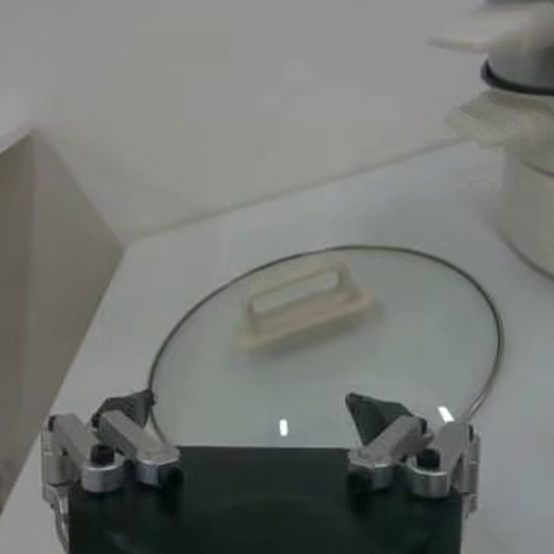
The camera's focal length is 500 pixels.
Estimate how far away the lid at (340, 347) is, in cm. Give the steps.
Physical size ≈ 27.8 cm
Edges: (163, 347), (502, 347)
Size in the image = 502 - 163 = 339 px
Distance = focal length · physical size / size in the image = 500 · 27.8 / 339 = 41.0 cm
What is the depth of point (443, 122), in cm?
64.1
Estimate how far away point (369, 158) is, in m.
0.667
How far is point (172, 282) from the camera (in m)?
0.576
